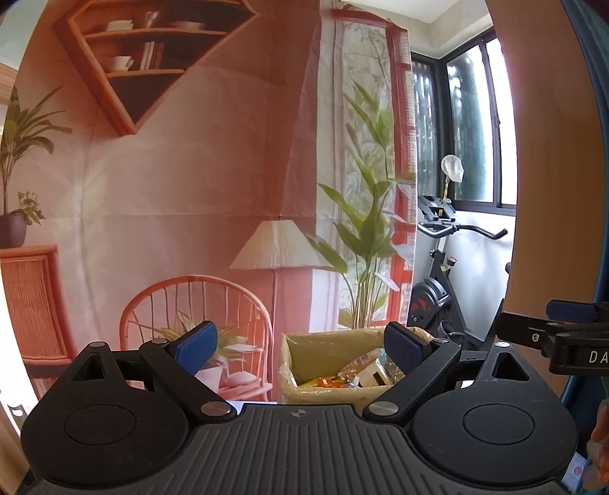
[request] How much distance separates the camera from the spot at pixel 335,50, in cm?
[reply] That's 66.3 centimeters.
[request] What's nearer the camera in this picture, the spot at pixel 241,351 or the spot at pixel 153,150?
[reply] That would be the spot at pixel 153,150.
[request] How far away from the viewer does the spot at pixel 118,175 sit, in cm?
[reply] That's 51.4 centimeters.
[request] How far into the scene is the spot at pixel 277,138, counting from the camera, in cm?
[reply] Estimated at 64.9 centimeters.
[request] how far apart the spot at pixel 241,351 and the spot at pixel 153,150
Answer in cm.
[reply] I get 54.0 centimeters.
